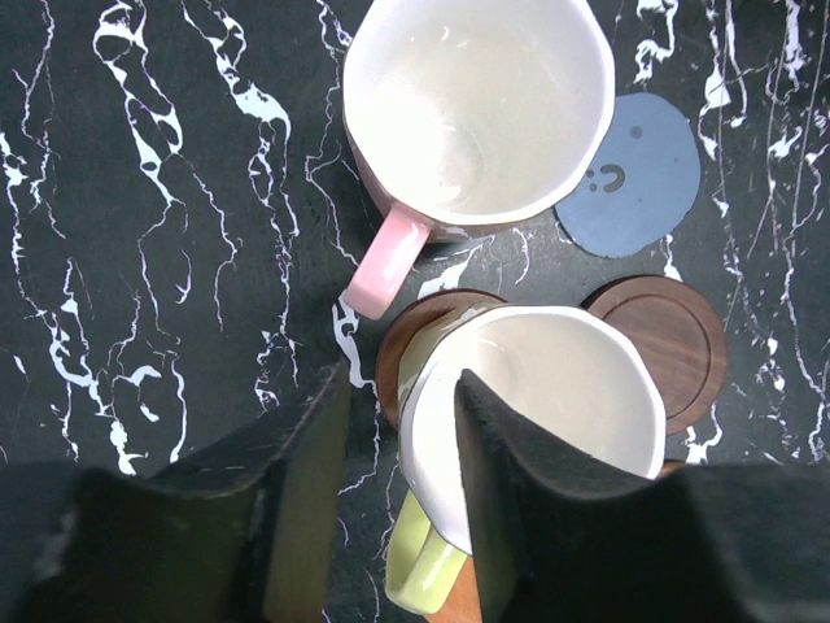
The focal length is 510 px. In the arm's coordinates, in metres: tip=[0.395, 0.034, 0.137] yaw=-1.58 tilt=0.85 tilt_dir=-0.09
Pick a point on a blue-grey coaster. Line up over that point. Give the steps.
Blue-grey coaster: pixel (636, 194)
Spot straight below the gripper: (384, 347)
Offset right in the picture ≈ 0.134 m
Offset up in the picture ≈ 0.081 m
Picture right, in the arm's axes = (cos(yaw), sin(yaw)) = (cos(-1.58), sin(-1.58)) = (-0.009, -1.000)
Picture up, in the arm's axes = (-sin(yaw), cos(yaw)) = (1.000, -0.009)
Move = offset right × picture right + offset up × picture up = 0.134 × (-0.009, -1.000) + 0.081 × (1.000, -0.009) = (0.080, -0.135) m
Goal = tip + move = (0.395, 0.034) + (0.080, -0.135) = (0.475, -0.101) m
Distance to move = √(0.080² + (-0.135)²) = 0.157 m
Already lined up (within 0.02 m)? 0.157 ≥ 0.02, so no
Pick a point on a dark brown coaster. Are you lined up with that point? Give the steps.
Dark brown coaster: pixel (672, 325)
Spot straight below the gripper: (384, 347)
Offset right in the picture ≈ 0.155 m
Offset up in the picture ≈ 0.011 m
Picture right, in the arm's axes = (cos(yaw), sin(yaw)) = (cos(-1.58), sin(-1.58)) = (-0.009, -1.000)
Picture up, in the arm's axes = (-sin(yaw), cos(yaw)) = (1.000, -0.009)
Move = offset right × picture right + offset up × picture up = 0.155 × (-0.009, -1.000) + 0.011 × (1.000, -0.009) = (0.010, -0.155) m
Goal = tip + move = (0.395, 0.034) + (0.010, -0.155) = (0.405, -0.121) m
Distance to move = √(0.010² + (-0.155)²) = 0.155 m
Lined up (within 0.02 m)? 0.155 ≥ 0.02, so no
